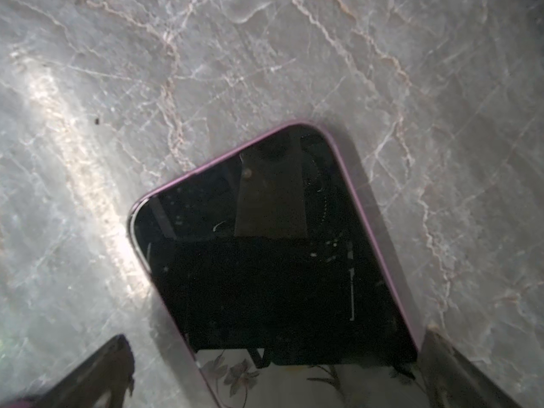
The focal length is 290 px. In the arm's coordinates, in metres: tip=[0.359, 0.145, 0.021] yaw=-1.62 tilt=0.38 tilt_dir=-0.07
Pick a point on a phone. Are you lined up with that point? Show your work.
Phone: pixel (264, 261)
Spot straight below the gripper: (269, 331)
Error right in the picture ≈ -0.001 m
Error up in the picture ≈ 0.025 m
Picture right, in the arm's axes = (cos(yaw), sin(yaw)) = (cos(-1.62), sin(-1.62)) = (-0.049, -0.999)
Picture up, in the arm's axes = (-sin(yaw), cos(yaw)) = (0.999, -0.049)
Move = error right × picture right + error up × picture up = -0.001 × (-0.049, -0.999) + 0.025 × (0.999, -0.049) = (0.025, 0.000) m
Goal = tip + move = (0.359, 0.145) + (0.025, 0.000) = (0.384, 0.145) m
Distance to move = √(0.025² + 0.000²) = 0.025 m
Lined up (within 0.02 m)? 0.025 ≥ 0.02, so no
